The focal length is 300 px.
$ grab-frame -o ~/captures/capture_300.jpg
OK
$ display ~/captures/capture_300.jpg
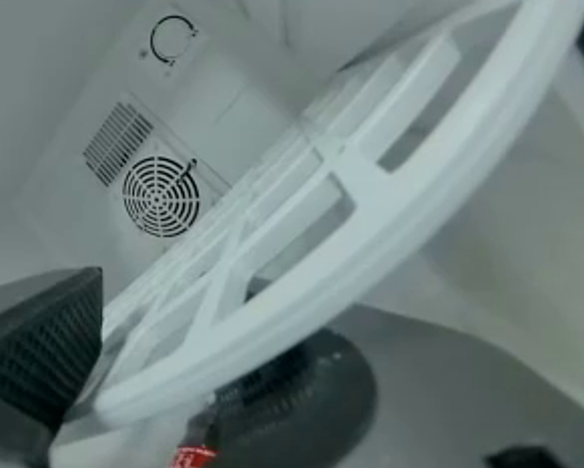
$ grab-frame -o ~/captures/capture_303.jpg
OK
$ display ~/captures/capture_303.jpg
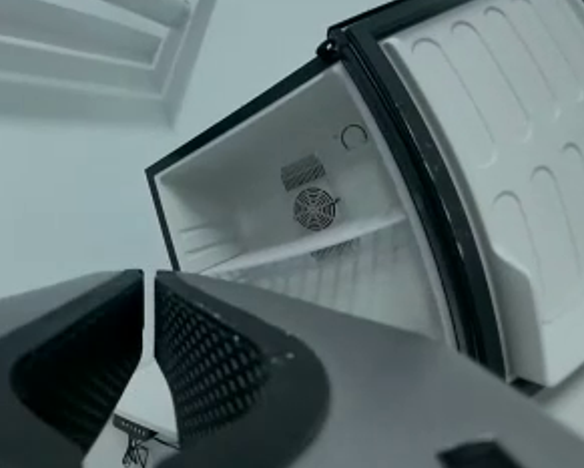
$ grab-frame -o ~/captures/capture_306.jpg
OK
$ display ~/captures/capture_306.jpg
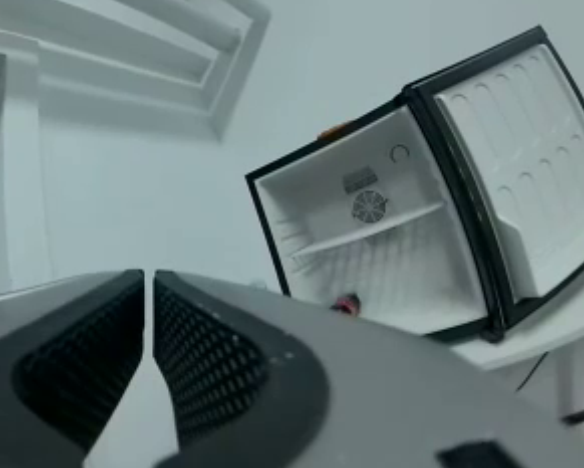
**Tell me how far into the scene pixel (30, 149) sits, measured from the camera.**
About 0.577 meters

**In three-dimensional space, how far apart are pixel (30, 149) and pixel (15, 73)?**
About 0.268 meters

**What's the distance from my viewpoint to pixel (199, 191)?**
About 1.226 meters

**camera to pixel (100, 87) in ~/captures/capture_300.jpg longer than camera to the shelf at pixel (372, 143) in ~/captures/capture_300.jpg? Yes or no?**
Yes

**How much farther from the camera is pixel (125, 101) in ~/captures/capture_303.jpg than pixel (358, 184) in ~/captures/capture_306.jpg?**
0.138 meters

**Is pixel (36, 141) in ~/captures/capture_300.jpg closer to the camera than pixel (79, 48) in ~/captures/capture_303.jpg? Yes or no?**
Yes

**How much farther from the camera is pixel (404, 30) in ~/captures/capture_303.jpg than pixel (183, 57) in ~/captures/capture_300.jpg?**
0.083 meters

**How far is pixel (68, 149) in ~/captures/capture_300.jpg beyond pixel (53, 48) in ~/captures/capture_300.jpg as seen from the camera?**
About 0.101 meters

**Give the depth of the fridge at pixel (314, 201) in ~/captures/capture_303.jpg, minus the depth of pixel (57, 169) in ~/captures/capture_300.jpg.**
0.355 meters

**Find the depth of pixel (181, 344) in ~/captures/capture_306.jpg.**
About 0.097 meters

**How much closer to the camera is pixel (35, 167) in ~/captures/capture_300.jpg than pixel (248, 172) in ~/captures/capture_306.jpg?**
1.099 meters

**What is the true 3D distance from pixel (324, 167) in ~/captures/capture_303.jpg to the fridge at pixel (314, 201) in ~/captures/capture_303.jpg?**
About 0.067 meters

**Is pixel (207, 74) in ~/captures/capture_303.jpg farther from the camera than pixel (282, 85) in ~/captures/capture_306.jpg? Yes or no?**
No

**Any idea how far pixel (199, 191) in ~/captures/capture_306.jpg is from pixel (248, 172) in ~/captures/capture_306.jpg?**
About 0.247 meters

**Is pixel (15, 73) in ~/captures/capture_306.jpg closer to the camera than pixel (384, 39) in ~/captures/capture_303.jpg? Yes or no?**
No

